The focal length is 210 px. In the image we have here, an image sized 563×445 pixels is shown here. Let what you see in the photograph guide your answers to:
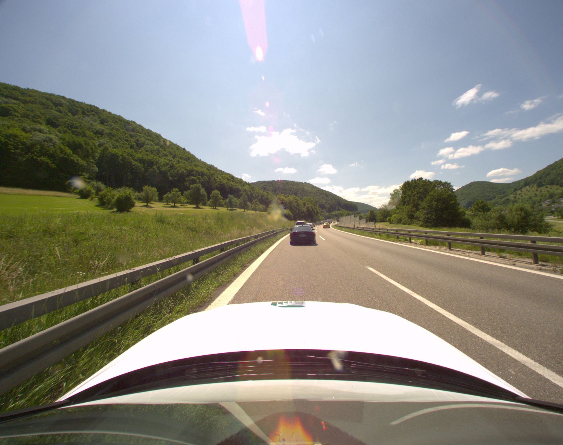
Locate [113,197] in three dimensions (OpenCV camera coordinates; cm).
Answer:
(-5312, -724, 6515)

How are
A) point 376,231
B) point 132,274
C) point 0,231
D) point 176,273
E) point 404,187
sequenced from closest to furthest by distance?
point 132,274, point 176,273, point 0,231, point 376,231, point 404,187

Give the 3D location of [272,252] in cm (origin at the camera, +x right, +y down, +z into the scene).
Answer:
(-70, 165, 1143)

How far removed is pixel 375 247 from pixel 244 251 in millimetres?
8410

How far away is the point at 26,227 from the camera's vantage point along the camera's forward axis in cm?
750

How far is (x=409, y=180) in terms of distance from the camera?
75.5 metres

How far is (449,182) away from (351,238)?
7016cm

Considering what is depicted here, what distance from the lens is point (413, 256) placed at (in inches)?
365

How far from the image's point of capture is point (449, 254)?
9379 millimetres

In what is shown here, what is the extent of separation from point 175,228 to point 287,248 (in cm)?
795

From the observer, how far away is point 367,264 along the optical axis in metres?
7.73

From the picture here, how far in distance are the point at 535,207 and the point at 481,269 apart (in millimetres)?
48912

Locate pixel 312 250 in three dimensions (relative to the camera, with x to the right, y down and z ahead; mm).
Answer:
(1538, 1618, 11860)

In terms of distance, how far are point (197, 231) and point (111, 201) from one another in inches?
2679

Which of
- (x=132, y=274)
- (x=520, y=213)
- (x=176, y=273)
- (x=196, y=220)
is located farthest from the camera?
(x=520, y=213)

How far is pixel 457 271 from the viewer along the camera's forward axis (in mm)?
6447

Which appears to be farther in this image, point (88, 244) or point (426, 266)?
point (88, 244)

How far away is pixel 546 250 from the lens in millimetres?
6713

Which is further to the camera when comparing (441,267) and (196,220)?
(196,220)

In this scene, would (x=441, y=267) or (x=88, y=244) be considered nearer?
(x=441, y=267)

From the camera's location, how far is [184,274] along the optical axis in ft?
13.1

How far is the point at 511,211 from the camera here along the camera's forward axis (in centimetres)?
4043

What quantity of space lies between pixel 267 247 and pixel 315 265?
5.97 m
